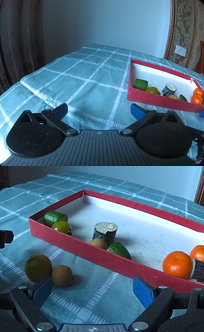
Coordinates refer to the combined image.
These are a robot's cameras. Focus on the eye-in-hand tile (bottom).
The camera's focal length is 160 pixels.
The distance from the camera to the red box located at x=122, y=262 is 0.20 meters.
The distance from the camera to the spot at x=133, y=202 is 0.35 meters.
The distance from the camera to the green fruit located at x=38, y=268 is 0.18 meters.
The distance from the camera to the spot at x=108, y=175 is 0.84 meters.
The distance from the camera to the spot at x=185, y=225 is 0.32 meters.
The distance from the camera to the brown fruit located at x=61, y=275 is 0.18 meters.
